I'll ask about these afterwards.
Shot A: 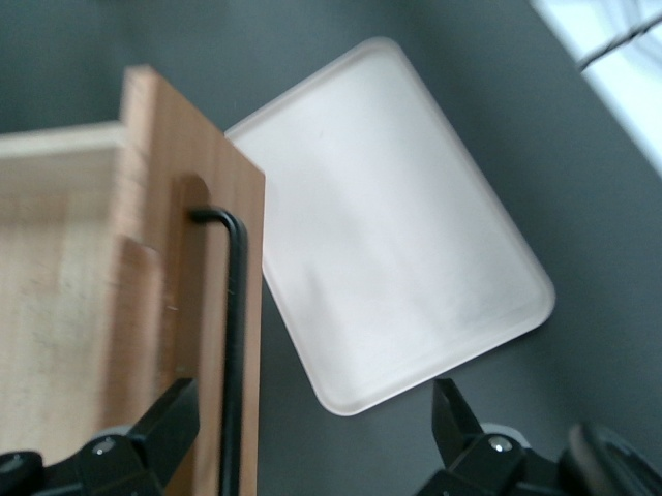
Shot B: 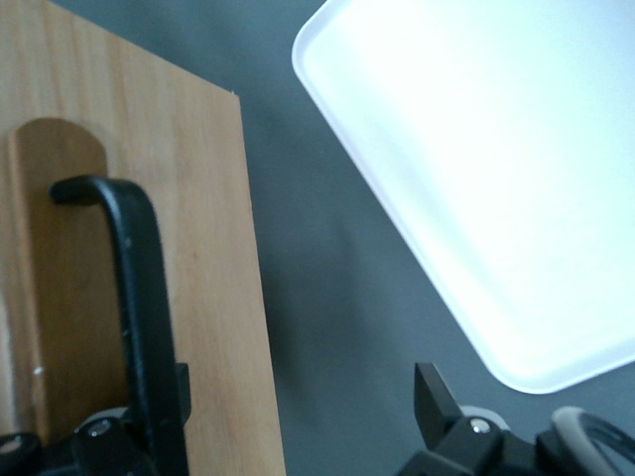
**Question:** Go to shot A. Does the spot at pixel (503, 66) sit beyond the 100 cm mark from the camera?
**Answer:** no

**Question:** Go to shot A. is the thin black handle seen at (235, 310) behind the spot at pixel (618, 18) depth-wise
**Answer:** no

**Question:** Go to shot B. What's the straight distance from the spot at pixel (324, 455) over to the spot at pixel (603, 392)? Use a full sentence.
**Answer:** The real-world distance between the spot at pixel (324, 455) and the spot at pixel (603, 392) is approximately 26.0 cm.

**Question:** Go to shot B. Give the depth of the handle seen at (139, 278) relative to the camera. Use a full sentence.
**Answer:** Relative to the camera, the handle seen at (139, 278) sits at a depth of 10.7 cm.

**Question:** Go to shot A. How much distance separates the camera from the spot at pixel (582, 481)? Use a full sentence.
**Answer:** Seen from the camera, the spot at pixel (582, 481) lies at a depth of 8.3 cm.

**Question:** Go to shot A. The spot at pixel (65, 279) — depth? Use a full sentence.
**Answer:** The photo places the spot at pixel (65, 279) at a depth of 25.6 cm.

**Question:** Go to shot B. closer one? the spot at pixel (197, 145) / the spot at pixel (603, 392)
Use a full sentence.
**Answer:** Of the spot at pixel (603, 392) and the spot at pixel (197, 145), the one nearer the lens is the spot at pixel (197, 145).

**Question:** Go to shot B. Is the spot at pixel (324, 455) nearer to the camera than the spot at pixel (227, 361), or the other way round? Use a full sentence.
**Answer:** Comparing the spot at pixel (227, 361) and the spot at pixel (324, 455), the smaller distance from the camera belongs to the spot at pixel (227, 361).

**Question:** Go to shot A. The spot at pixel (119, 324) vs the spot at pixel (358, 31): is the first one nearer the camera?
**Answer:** yes

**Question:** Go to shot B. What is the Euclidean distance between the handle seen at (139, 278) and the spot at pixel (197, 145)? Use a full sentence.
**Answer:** Taking depth into account, the handle seen at (139, 278) and the spot at pixel (197, 145) are 11.7 cm apart.

